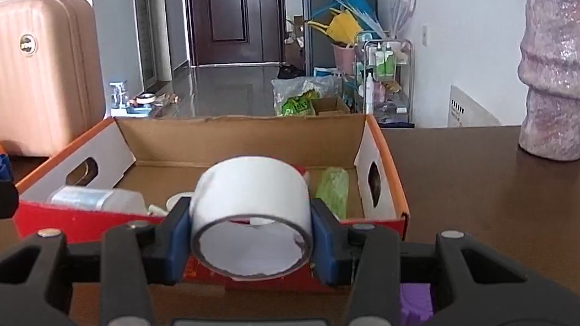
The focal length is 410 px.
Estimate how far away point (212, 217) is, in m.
0.115
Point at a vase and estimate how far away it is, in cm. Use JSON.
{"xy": [567, 22], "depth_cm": 39.0}
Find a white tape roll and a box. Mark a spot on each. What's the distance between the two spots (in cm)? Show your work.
White tape roll: at (239, 191), depth ≈ 12.1 cm
Box: at (160, 159), depth ≈ 52.6 cm
Difference in the image plane ≈ 12.2 cm
Depth difference = 52.6 - 12.1 = 40.5 cm
Distance = √(difference in the image plane² + depth difference²) = √(12.2² + 40.5²) = 42.3 cm
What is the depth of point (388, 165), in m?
0.337
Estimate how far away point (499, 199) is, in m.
0.386
